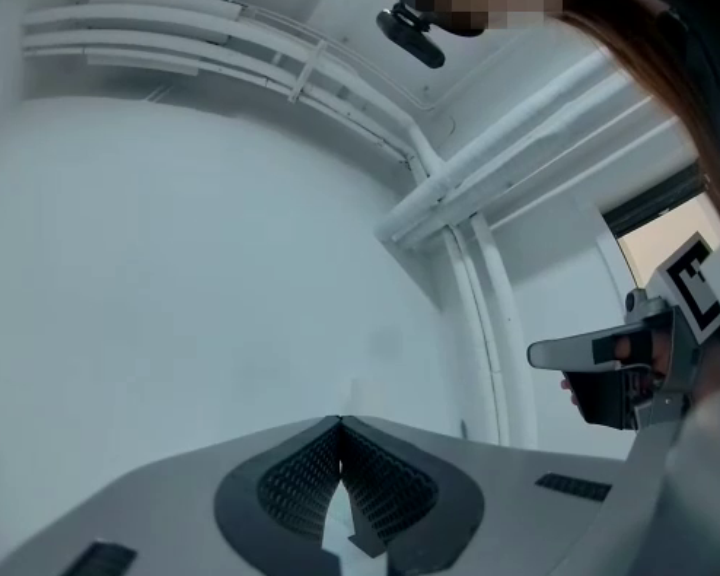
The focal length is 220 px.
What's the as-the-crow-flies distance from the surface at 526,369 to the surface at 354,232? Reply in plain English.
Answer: distance from the surface at 526,369 to the surface at 354,232 is roughly 110 centimeters
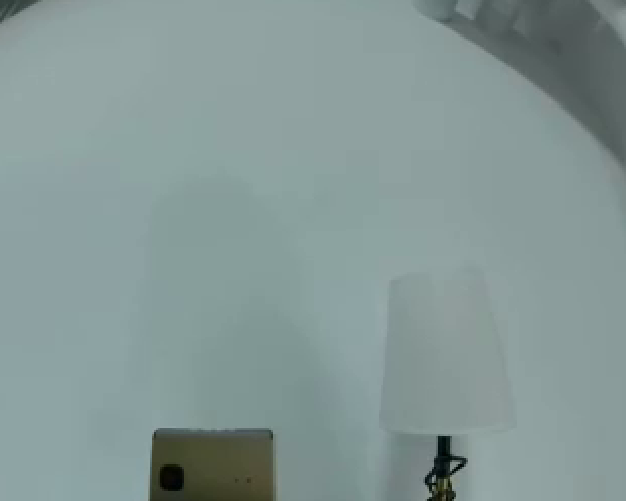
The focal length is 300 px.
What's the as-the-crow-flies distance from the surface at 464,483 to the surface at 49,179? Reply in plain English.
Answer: distance from the surface at 464,483 to the surface at 49,179 is roughly 97 centimeters
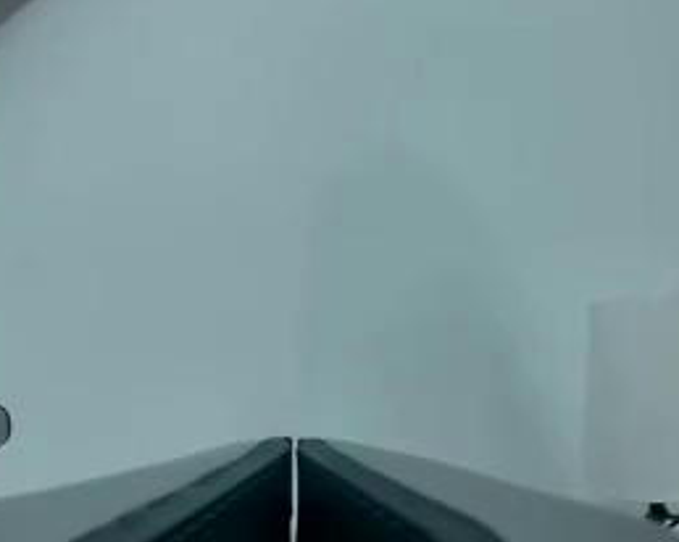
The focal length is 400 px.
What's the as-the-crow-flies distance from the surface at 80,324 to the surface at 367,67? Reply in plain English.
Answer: distance from the surface at 80,324 to the surface at 367,67 is roughly 73 centimeters
